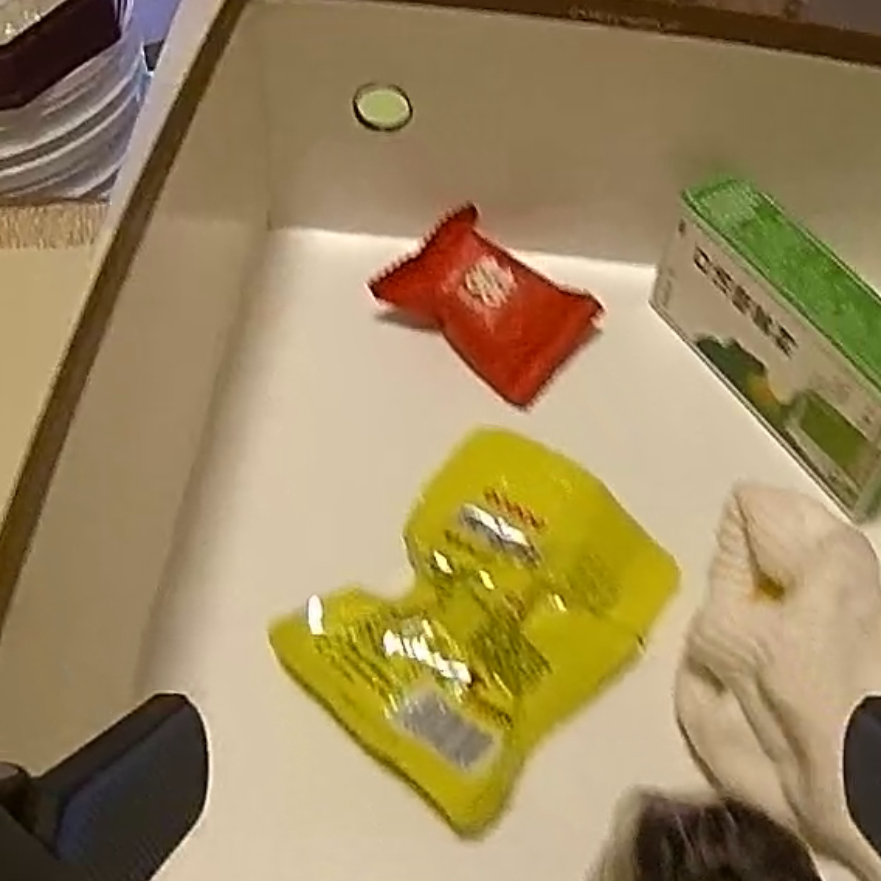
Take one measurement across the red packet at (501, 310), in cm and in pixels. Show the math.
Physical span: about 6.2 cm
Endpoints: (420, 247), (563, 359)
Apparent span = sqrt((563 - 420)^2 + (359 - 247)^2) = 182 px
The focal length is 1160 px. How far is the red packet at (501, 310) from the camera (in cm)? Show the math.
Distance = focal length * physical span / apparent span = 1160 * 6.2 / 182 = 39.5 cm
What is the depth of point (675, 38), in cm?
34.8
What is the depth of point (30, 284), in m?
0.768
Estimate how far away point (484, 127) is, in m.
0.381
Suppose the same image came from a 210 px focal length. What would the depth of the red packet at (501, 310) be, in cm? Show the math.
Distance = focal length * physical span / apparent span = 210 * 6.2 / 182 = 7.2 cm
